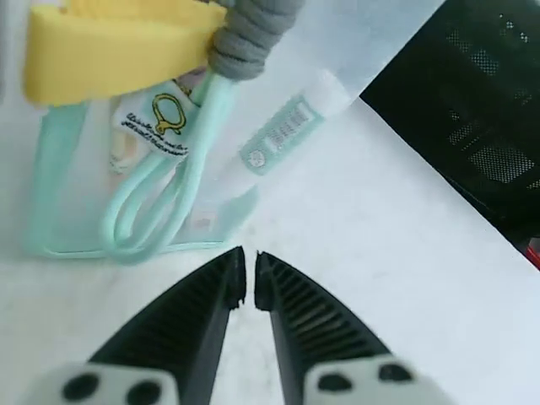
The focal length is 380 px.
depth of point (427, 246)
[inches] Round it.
14 in.

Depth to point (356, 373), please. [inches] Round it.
3 in.

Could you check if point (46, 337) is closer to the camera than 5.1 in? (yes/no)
No.

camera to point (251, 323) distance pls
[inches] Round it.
9 in.

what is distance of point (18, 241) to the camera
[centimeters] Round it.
21 cm.

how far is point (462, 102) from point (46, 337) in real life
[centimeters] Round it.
54 cm.

